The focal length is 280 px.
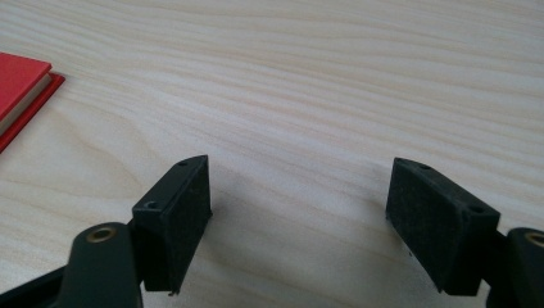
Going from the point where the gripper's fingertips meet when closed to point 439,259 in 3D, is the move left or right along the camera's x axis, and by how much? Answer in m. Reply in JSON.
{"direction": "right", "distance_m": 0.031}

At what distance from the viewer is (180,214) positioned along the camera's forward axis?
0.068 m

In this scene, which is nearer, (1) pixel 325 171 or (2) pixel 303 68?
(1) pixel 325 171

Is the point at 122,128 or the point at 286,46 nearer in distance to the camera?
the point at 122,128

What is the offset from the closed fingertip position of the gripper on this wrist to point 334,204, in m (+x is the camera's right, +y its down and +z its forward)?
(0.015, 0.013, -0.006)

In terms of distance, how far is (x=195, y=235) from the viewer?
0.079 metres

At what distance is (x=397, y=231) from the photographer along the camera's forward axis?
98 mm

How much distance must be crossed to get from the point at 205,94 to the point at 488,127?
0.427 ft

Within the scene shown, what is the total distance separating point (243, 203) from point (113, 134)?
0.067m

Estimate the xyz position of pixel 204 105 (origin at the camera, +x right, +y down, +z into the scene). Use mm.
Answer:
(-31, -22, 130)

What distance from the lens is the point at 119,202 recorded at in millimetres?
107

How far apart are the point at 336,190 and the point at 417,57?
91mm

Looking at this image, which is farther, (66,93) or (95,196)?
(66,93)

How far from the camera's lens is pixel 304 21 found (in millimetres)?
161

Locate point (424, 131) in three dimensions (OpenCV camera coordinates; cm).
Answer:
(6.8, -1.0, 12.3)

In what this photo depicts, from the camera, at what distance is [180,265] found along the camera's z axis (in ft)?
0.225

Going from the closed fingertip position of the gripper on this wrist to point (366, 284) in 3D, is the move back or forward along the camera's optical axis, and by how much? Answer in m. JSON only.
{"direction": "back", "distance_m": 0.019}

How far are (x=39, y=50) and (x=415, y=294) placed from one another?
20.8cm

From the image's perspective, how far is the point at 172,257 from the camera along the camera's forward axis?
64 mm

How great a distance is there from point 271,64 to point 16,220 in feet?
0.410

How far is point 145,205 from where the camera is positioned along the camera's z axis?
0.205 ft

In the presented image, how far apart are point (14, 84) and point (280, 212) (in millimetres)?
129

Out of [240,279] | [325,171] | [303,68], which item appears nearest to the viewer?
[240,279]

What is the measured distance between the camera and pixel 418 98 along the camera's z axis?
13.3 centimetres

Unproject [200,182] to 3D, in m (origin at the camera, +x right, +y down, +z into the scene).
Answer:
(-0.021, 0.009, 0.082)

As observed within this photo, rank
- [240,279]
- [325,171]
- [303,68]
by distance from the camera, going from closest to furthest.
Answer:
[240,279]
[325,171]
[303,68]

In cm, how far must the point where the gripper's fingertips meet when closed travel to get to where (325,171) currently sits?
1.3
